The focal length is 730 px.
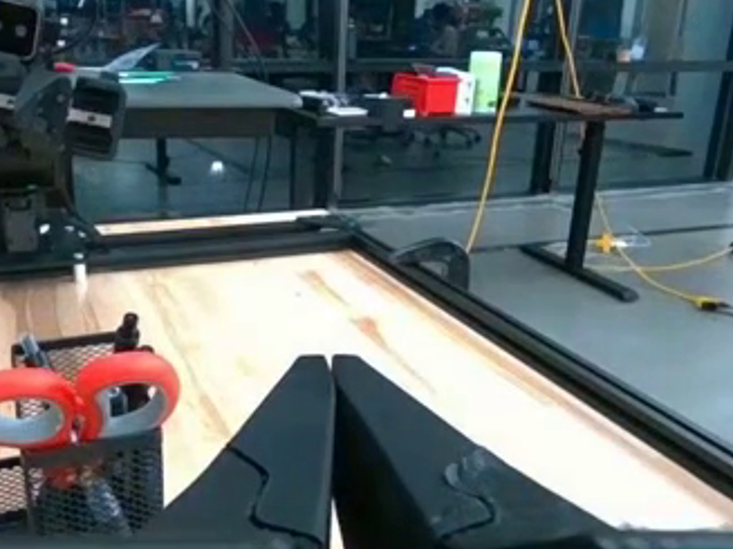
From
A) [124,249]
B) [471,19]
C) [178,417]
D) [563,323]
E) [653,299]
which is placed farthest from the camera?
[471,19]

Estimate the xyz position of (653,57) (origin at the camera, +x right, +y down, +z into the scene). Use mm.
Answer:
(1850, -1426, 4991)

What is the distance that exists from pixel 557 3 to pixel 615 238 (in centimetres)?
143.9

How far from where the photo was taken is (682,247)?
4148 millimetres

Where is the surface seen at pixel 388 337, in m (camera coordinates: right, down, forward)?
(0.017, 0.053, 0.629)

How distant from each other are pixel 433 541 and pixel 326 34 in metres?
3.96

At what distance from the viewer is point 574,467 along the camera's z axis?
0.47 meters

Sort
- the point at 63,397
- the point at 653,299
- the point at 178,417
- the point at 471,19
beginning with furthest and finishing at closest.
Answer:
1. the point at 471,19
2. the point at 653,299
3. the point at 178,417
4. the point at 63,397

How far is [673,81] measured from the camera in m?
5.16

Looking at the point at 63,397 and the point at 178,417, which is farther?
the point at 178,417

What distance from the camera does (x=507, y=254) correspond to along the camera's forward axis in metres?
3.88

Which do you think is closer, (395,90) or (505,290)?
(395,90)

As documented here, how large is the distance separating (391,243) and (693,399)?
2.04 metres

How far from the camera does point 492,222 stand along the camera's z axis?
169.86 inches

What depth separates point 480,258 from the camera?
3776mm

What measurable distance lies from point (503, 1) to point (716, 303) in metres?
2.00

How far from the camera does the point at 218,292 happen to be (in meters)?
0.69

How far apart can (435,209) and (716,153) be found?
2419mm

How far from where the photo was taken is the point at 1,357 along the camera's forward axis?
20.93 inches

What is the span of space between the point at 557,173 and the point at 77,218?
448.3 centimetres

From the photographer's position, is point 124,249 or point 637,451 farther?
point 124,249

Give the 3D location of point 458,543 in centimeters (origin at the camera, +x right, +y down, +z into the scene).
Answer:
(0.7, 2.1, 5.9)

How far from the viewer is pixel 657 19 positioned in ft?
16.12
